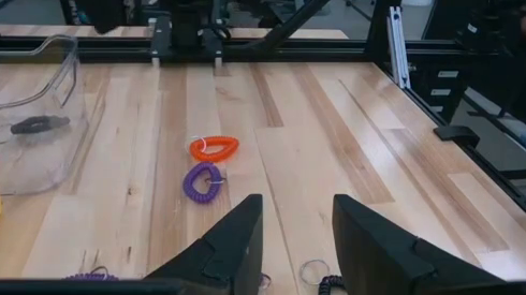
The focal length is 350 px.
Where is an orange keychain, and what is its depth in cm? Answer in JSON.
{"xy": [224, 142], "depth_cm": 43.8}
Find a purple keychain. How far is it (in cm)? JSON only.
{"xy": [203, 197], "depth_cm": 36.0}
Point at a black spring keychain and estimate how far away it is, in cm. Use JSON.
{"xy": [332, 281], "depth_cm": 29.4}
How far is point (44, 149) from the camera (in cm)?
39.7
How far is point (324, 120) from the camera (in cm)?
50.8
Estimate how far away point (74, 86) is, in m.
0.390
